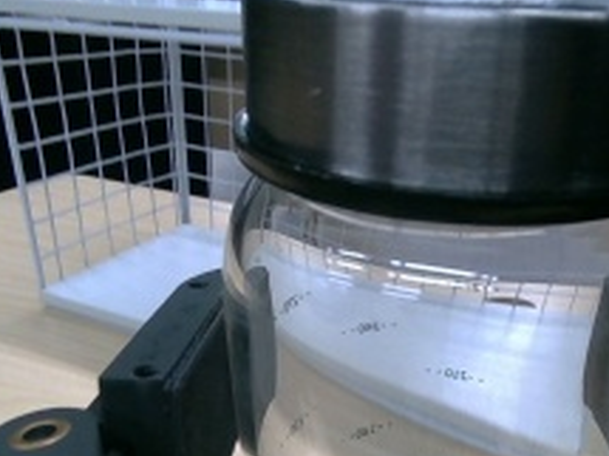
[request] What's the depth of the dark metal lid @ (468, 83) in this frame?
A. 3.1 cm
B. 5.9 cm
C. 11.2 cm
[reply] B
[request] Between the dark metal lid @ (468, 83) and the surface at (508, 179), what's the distance?
[reply] 1.0 cm
[request] Has the surface at (395, 434) got more than 10 cm of space between it and the camera?
A. Yes
B. No
[reply] B
[request] If you stretched a string from the surface at (395, 434) straight to the surface at (471, 236), how long would it be?
A. 0.7 cm
B. 1.3 cm
C. 2.5 cm
D. 4.8 cm
[reply] C
[request] Please determine how far apart the surface at (270, 389) and the surface at (1, 63) are.
A. 38.6 cm
B. 62.8 cm
C. 23.8 cm
D. 14.6 cm
[reply] A
[request] The surface at (567, 389) — depth?
A. 2.1 cm
B. 3.8 cm
C. 6.7 cm
[reply] C
